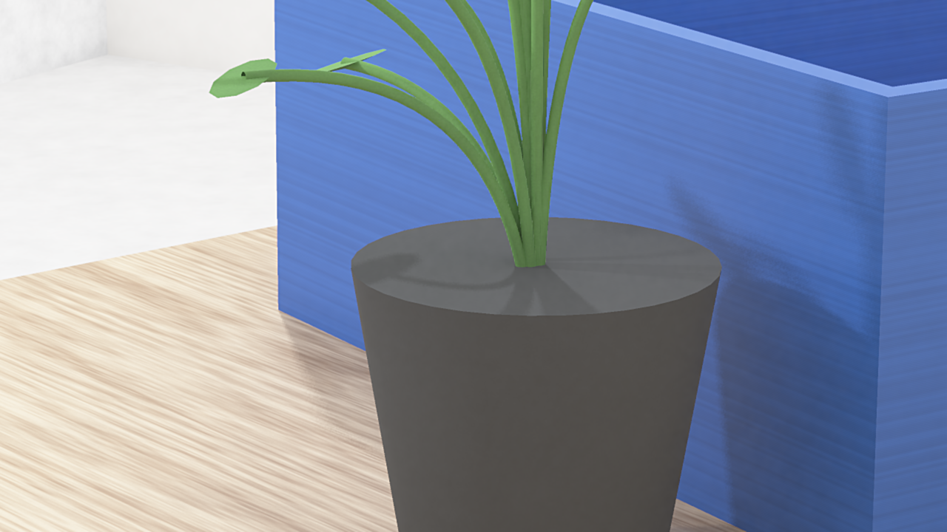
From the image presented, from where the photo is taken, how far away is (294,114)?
1.430 meters

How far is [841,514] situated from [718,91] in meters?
0.152

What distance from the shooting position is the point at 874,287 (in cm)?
111.8

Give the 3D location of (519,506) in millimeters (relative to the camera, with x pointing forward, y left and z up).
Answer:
(1096, -15, -78)

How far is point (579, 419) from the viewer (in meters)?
1.084

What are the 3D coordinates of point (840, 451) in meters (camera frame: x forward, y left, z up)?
(1.147, -0.124, -0.062)

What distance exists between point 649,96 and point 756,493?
14.6 centimetres

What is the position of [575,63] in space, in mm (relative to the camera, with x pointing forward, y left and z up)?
(1247, -37, 74)

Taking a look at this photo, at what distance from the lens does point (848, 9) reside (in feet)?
5.214

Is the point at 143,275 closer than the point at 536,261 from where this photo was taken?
No

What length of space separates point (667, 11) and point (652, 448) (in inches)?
18.21

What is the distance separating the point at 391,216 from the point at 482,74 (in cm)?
9.8

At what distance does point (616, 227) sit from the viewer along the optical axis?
1171 millimetres

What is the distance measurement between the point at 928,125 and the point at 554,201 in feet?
0.660

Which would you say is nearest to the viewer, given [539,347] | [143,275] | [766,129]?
[539,347]

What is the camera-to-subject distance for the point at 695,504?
1223 millimetres

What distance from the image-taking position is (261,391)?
1355mm

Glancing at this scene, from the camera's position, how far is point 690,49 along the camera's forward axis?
1186mm

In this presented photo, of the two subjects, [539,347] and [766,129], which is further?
[766,129]

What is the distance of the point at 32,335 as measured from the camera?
1.428 meters

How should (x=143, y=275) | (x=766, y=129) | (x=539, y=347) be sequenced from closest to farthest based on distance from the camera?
(x=539, y=347)
(x=766, y=129)
(x=143, y=275)

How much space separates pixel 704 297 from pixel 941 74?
1.837 ft
